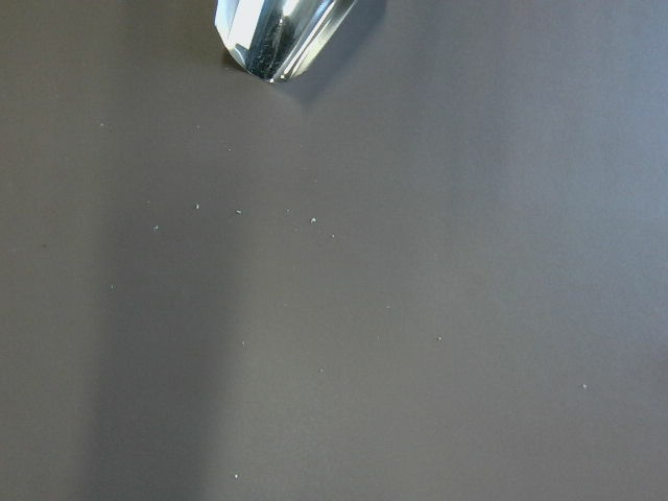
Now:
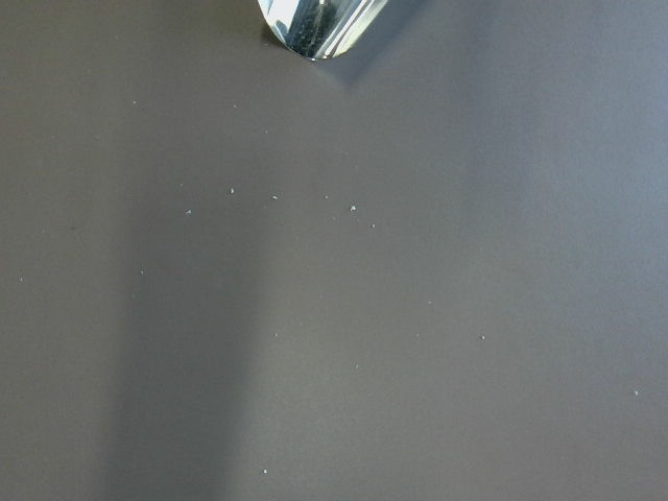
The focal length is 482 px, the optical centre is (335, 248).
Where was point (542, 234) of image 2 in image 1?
[490, 239]
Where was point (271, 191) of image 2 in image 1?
[235, 206]
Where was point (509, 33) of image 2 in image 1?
[453, 55]
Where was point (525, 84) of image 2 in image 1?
[469, 100]
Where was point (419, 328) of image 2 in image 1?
[379, 331]
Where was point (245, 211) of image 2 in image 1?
[211, 225]
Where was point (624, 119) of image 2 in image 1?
[562, 131]
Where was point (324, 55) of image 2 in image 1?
[282, 76]
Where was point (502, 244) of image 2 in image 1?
[454, 250]
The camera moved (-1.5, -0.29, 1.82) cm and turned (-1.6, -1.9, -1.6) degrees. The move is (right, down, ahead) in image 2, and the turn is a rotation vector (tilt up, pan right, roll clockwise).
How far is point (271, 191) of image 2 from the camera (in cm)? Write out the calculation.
In image 1: (235, 206)
Lens distortion: small
Corrected for the turn = (235, 206) rotated by (1.6, 1.9, 1.6) degrees = (253, 190)
Shift in x = 253 - 271 = -18 px
Pixels from centre = 253 - 335 = -82 px
Depth = (focal length * move right - pixels from centre * move ahead) / shift = (482 * (-1.5) - (-82) * 1.82) / (-18) = (-723 - (-149.24)) / (-18) = -573.76 / (-18) = 31.9 cm
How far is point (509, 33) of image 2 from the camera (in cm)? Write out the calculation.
In image 1: (453, 55)
Lens distortion: small
Corrected for the turn = (453, 55) rotated by (1.6, 1.9, 1.6) degrees = (477, 41)
Shift in x = 477 - 509 = -32 px
Pixels from centre = 477 - 335 = 142 px
Depth = (focal length * move right - pixels from centre * move ahead) / shift = (482 * (-1.5) - 142 * 1.82) / (-32) = (-723 - 258.44) / (-32) = -981.44 / (-32) = 30.7 cm
